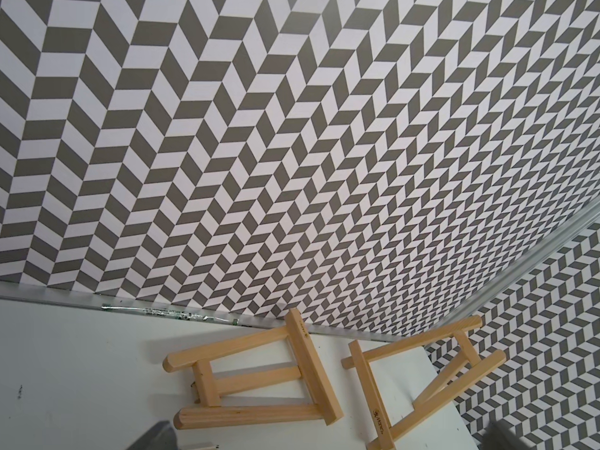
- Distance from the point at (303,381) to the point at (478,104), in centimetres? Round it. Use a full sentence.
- The vector from the point at (478,104) to the point at (303,381) has a length of 49 centimetres.
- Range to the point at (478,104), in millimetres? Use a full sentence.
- The distance between the lens and the point at (478,104) is 432 millimetres.
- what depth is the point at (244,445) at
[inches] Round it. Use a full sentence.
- The point at (244,445) lies at roughly 16 inches from the camera.
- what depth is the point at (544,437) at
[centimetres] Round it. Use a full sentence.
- In camera coordinates, the point at (544,437) has a depth of 69 centimetres.
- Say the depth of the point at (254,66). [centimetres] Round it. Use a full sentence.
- The point at (254,66) sits 32 centimetres from the camera.
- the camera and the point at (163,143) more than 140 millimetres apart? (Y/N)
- Y
